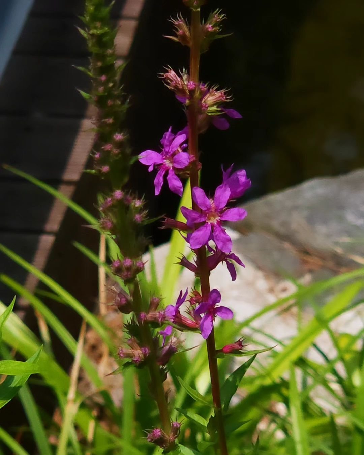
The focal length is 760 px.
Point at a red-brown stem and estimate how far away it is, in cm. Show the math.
Pixel: (151, 361)
Endpoints: (135, 281), (169, 434)
Size in the image = sqrt((169 - 135)^2 + (434 - 281)^2) = 157 px
True size ≈ 5.3 cm
Distance from the camera = focal length * true size / size in the image = 760 * 5.3 / 157 = 25.7 cm
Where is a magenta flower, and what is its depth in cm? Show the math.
Pixel: (211, 218)
Endpoints: (206, 244), (218, 186)
Size in the image = sqrt((218 - 206)^2 + (244 - 186)^2) = 59 px
True size ≈ 1.8 cm
Distance from the camera = focal length * true size / size in the image = 760 * 1.8 / 59 = 23.2 cm
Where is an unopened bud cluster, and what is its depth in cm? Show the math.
Pixel: (163, 437)
Endpoints: (149, 442), (179, 431)
Size in the image = sqrt((179 - 149)^2 + (442 - 431)^2) = 32 px
True size ≈ 1.1 cm
Distance from the camera = focal length * true size / size in the image = 760 * 1.1 / 32 = 26.1 cm
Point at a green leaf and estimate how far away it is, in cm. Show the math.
Pixel: (234, 383)
Endpoints: (222, 408), (254, 354)
Size in the image = sqrt((254 - 222)^2 + (408 - 354)^2) = 63 px
True size ≈ 2.3 cm
Distance from the camera = focal length * true size / size in the image = 760 * 2.3 / 63 = 27.7 cm
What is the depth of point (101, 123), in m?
0.238
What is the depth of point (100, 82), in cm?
23.5
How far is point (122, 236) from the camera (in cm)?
24.5
